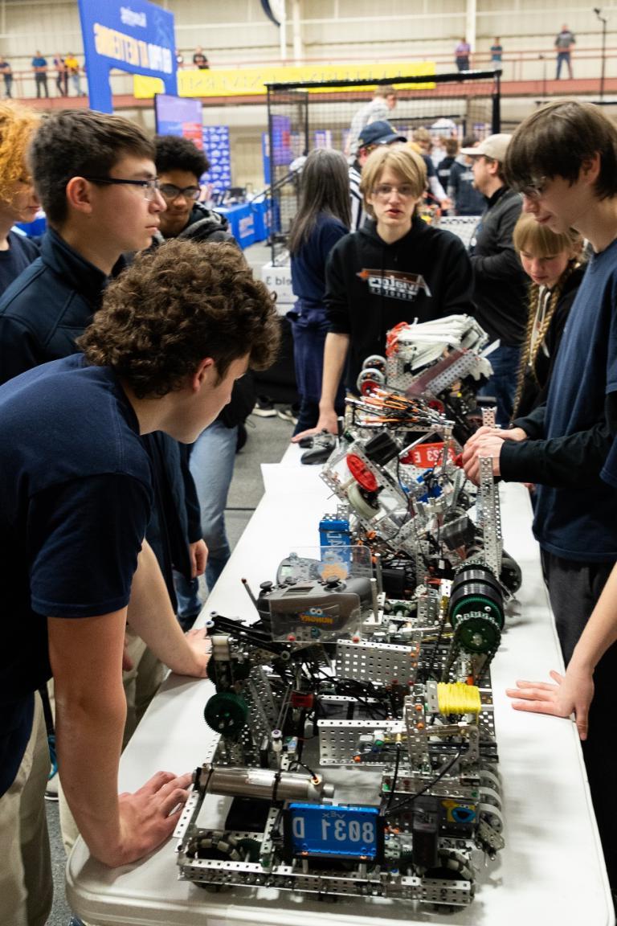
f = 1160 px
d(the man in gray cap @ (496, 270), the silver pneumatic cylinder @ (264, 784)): 2.5 m
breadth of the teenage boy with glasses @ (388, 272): 0.4 m
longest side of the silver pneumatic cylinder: 0.2 m
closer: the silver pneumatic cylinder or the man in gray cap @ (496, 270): the silver pneumatic cylinder
